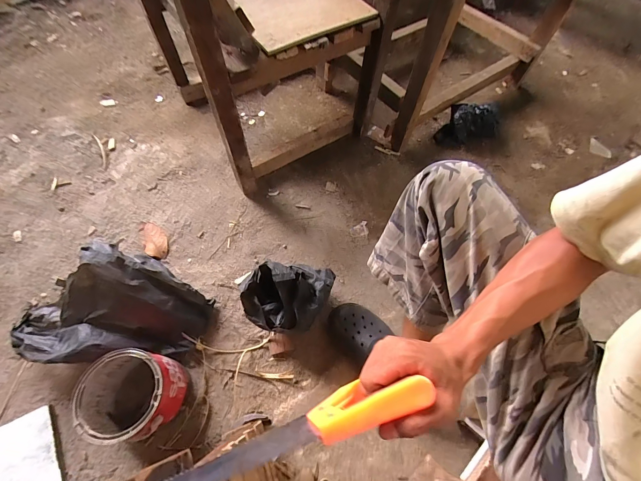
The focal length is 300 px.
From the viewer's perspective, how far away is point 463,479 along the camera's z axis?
475 millimetres

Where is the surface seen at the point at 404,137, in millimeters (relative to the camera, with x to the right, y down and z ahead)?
(297, -365, 1064)

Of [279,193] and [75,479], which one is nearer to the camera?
[75,479]

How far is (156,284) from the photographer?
67.9 centimetres

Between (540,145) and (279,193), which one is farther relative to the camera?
(540,145)

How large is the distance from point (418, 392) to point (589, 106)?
1.625m

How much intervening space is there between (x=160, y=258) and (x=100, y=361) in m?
0.327

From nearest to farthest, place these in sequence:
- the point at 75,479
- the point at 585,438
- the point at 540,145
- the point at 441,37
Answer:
the point at 585,438 → the point at 75,479 → the point at 441,37 → the point at 540,145

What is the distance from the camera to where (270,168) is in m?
0.958

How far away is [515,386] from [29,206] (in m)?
1.261

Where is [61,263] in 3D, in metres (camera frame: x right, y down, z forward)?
(-0.702, 0.063, 0.810)

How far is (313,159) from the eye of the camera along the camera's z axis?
1.005m

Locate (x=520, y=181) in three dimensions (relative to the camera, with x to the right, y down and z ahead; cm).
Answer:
(67.9, -19.9, 101.5)

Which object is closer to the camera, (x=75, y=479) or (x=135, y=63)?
(x=75, y=479)

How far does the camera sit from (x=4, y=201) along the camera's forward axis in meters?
0.885

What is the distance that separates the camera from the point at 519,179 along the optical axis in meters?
1.023

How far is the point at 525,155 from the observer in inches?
42.72

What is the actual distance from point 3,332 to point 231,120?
0.750m

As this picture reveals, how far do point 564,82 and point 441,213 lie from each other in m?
1.454

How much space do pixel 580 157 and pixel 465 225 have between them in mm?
1041

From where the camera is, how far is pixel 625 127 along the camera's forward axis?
3.867 feet

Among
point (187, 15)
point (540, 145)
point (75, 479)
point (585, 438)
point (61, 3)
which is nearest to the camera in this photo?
point (585, 438)

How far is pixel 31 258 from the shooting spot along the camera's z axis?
0.814 m
